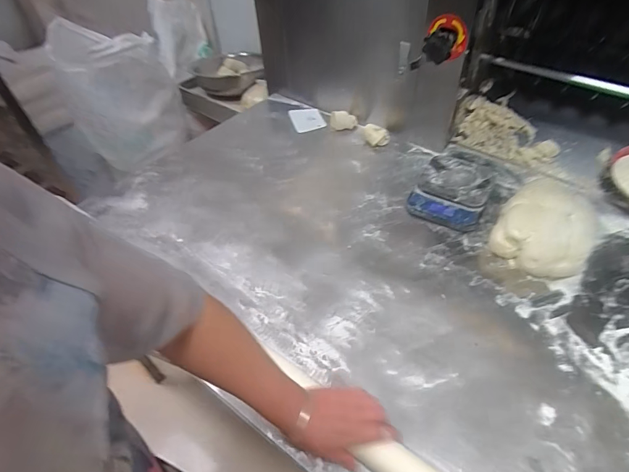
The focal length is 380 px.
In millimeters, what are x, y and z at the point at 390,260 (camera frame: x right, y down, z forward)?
(150, 47, 735)

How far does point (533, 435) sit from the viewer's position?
50.9 centimetres

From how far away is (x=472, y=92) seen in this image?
97.5 centimetres

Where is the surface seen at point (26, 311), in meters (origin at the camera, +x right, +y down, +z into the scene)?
(-0.142, 0.038, 0.199)

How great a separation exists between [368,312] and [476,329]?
0.598 ft

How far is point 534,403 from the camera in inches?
21.11

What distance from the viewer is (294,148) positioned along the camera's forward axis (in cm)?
100.1

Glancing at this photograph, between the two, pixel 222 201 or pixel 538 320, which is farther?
pixel 222 201

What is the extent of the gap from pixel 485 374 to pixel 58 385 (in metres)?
0.564

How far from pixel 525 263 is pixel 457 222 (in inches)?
6.29

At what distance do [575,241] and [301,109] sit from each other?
0.815 meters

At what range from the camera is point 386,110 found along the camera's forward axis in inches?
40.79

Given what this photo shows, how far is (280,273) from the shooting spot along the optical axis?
72.9 centimetres

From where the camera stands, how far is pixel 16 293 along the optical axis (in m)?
0.198

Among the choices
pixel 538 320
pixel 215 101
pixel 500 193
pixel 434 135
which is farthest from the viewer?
pixel 215 101

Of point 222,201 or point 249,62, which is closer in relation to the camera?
point 222,201

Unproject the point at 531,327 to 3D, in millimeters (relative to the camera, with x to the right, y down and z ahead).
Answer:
(368, 154, 624)

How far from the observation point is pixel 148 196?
35.29 inches

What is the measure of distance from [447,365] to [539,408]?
136 millimetres

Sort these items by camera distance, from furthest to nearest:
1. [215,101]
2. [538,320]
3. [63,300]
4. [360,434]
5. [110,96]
[215,101] → [110,96] → [538,320] → [360,434] → [63,300]

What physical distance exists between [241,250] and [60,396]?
23.26 inches

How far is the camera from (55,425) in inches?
6.91

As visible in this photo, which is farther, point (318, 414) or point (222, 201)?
point (222, 201)
